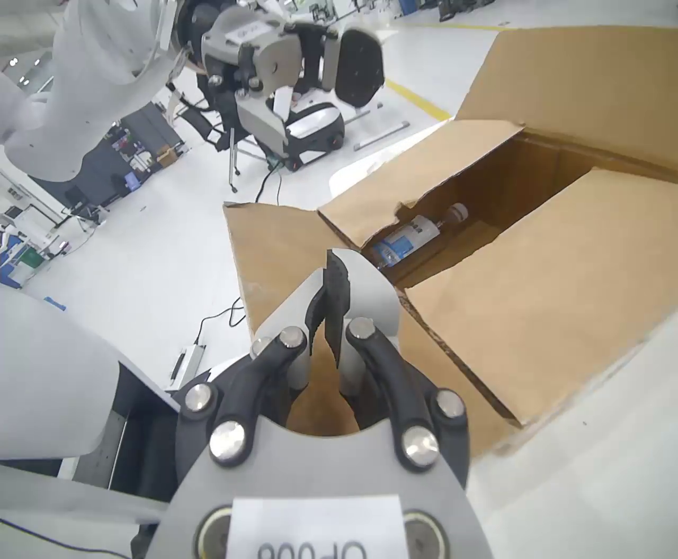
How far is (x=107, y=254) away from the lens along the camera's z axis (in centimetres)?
282.6

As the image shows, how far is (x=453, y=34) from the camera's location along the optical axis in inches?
118.56

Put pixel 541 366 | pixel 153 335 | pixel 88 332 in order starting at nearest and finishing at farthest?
pixel 541 366, pixel 88 332, pixel 153 335

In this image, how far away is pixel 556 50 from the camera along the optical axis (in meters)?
0.235

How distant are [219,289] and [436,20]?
519.7cm

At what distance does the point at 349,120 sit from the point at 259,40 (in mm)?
2746

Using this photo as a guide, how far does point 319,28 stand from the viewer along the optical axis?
18.6cm

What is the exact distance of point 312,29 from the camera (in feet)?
0.611

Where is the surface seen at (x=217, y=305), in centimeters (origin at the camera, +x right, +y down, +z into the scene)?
(-69.5, 20.1, 159.5)

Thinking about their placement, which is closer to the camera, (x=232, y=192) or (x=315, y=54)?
(x=315, y=54)

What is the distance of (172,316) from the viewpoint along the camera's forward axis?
1.699m

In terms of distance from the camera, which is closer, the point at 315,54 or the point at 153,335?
the point at 315,54

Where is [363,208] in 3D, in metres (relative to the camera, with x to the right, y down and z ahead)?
(0.039, -0.074, 0.290)

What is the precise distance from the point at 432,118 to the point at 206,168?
2863 mm

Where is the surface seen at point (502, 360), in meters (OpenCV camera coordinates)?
(0.107, 0.053, 0.150)

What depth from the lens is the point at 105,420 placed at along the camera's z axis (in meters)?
0.336

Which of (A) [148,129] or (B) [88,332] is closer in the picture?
(B) [88,332]

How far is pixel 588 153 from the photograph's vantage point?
0.702 feet

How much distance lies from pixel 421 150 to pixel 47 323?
1.713 feet

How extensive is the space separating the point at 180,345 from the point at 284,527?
173.9 cm

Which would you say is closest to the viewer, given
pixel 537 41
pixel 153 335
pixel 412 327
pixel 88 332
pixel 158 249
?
pixel 412 327

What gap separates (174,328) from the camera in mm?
1621

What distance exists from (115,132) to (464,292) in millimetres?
5544
